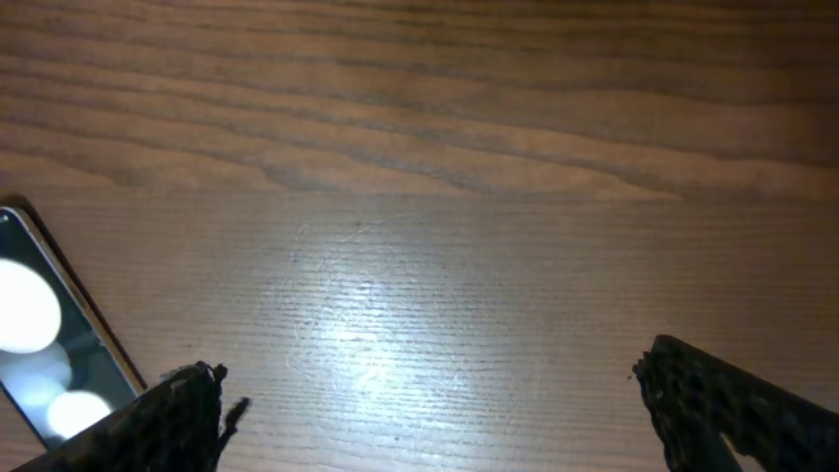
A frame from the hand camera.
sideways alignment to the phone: left 19.4 centimeters
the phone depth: 23.7 centimeters
